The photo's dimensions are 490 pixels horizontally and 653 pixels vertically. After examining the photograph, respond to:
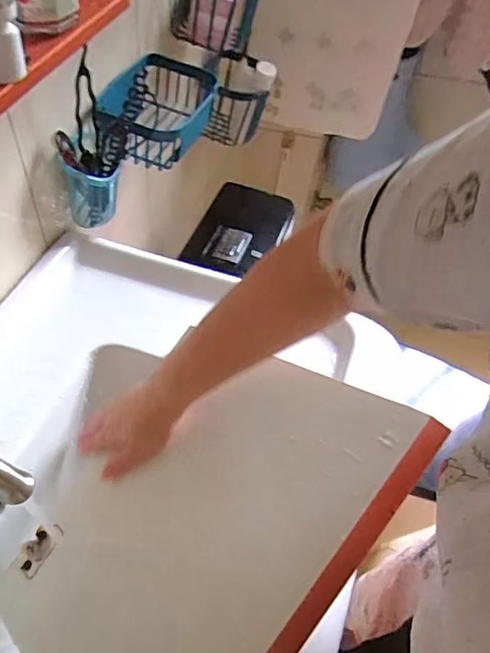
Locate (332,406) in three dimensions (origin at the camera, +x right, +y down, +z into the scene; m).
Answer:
(0.070, 0.072, 0.417)

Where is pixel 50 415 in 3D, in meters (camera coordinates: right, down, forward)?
(-0.222, 0.101, 0.501)

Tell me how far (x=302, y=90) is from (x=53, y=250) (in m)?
0.754

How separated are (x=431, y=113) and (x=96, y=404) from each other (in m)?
1.459

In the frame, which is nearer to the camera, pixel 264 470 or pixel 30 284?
pixel 264 470

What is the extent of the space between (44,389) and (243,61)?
2.585 ft

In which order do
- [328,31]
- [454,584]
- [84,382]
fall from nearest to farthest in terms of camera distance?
[454,584]
[84,382]
[328,31]

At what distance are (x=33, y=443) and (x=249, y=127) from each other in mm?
763

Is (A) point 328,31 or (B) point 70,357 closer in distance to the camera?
(B) point 70,357

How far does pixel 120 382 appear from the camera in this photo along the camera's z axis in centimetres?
54.8

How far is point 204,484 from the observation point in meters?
0.424

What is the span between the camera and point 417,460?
1.206 ft

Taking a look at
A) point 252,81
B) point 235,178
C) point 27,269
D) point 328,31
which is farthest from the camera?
point 235,178

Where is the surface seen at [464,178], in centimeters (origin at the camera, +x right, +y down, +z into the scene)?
(9.6, -6.2, 26.2)

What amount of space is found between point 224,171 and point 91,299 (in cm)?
92.9

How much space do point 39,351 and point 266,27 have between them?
0.871 meters

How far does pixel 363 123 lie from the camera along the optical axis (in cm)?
118.1

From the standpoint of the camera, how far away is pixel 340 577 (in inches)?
13.25

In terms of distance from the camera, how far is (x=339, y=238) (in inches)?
12.95

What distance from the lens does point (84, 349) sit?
0.561 metres

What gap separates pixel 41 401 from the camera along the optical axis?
1.661 feet

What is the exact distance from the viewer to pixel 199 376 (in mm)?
420

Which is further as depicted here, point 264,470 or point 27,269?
point 27,269
